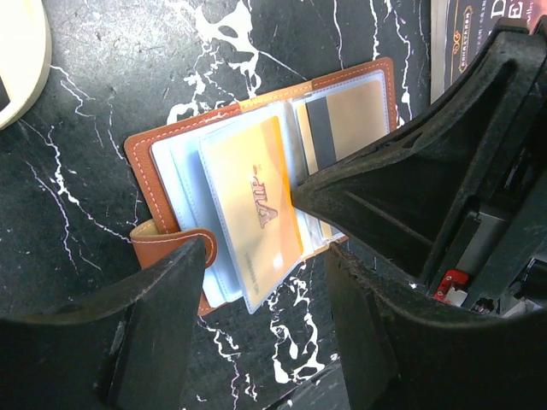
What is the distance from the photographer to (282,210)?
0.19 meters

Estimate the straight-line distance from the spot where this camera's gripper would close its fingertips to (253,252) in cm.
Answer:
2.9

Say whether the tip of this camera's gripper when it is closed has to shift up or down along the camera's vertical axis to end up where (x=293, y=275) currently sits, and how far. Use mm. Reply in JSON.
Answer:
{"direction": "down", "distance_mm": 25}

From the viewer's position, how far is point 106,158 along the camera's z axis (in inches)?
5.87

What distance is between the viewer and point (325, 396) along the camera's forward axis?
27.1cm

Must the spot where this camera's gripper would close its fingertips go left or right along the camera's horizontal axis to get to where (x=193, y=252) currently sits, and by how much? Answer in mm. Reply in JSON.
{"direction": "left", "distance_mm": 27}

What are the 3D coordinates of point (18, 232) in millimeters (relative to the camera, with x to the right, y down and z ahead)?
(-106, 11, 141)

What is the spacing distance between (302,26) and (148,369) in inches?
6.68

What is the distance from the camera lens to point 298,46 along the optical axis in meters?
0.18

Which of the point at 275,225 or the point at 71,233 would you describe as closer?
the point at 71,233

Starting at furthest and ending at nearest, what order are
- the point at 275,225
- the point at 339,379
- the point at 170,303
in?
1. the point at 339,379
2. the point at 275,225
3. the point at 170,303

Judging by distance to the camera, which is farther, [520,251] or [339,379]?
[339,379]

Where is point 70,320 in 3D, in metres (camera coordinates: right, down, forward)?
(-0.037, 0.022, 0.063)

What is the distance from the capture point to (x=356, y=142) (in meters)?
0.20

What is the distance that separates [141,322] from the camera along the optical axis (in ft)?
0.25

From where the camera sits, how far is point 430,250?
145 mm

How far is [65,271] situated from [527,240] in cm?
18.6

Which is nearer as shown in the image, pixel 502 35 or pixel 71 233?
pixel 502 35

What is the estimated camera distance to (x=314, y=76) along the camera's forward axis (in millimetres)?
185

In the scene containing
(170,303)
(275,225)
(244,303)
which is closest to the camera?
(170,303)

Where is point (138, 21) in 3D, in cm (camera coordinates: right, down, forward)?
(-5.4, -7.8, 14.0)

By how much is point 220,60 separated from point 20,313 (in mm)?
149

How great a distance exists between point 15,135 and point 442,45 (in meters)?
0.24

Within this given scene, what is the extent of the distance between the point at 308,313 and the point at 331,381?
80 millimetres

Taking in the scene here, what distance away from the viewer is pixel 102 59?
0.14 meters

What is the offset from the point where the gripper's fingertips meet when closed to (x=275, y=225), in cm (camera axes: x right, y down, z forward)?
(0.6, -0.9, 3.5)

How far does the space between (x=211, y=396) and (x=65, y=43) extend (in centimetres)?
21.0
